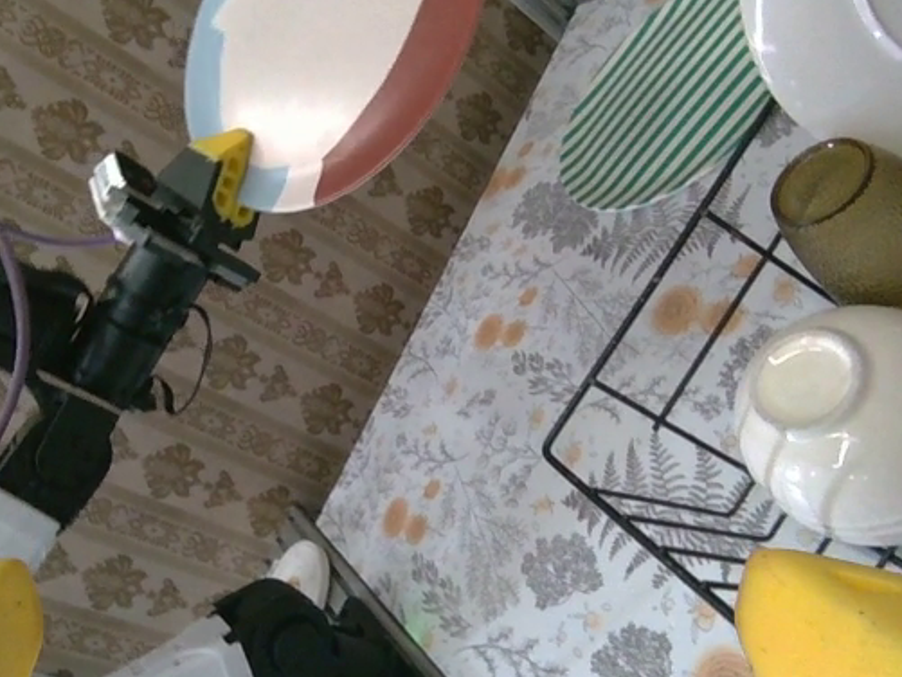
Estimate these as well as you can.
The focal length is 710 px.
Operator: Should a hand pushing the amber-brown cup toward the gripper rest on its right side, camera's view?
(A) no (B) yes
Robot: (B) yes
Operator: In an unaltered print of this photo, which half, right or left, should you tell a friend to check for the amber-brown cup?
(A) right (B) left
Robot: (A) right
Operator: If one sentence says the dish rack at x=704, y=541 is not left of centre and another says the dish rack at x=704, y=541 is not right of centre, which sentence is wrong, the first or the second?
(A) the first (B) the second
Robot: (B) the second
